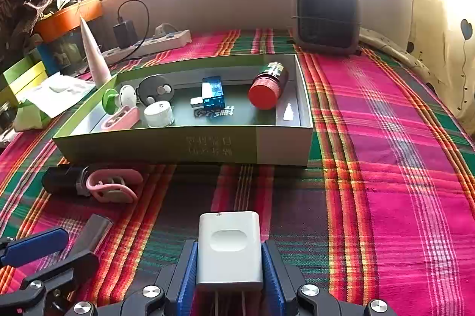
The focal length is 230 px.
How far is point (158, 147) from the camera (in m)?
0.175
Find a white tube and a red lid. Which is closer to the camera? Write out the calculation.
White tube: at (94, 52), depth ≈ 29.3 cm
Red lid: at (267, 87), depth ≈ 19.4 cm
Comparison: 19.4 < 29.3
Answer: red lid
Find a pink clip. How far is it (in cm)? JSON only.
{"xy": [121, 120], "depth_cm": 21.4}
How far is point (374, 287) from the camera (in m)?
0.102
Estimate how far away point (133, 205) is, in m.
0.164
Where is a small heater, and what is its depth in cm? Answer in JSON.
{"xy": [326, 17], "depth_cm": 27.6}
